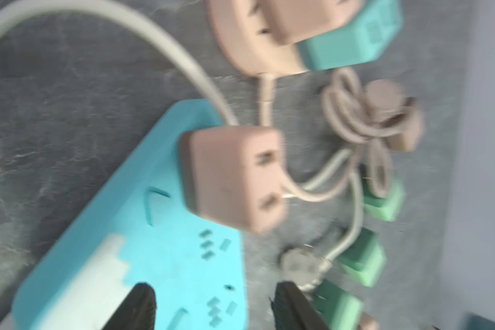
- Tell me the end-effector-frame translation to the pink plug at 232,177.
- Right 0.9 cm, up 2.9 cm and forward 2.9 cm
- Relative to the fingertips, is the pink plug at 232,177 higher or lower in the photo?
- Higher
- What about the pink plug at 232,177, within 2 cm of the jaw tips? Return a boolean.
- False
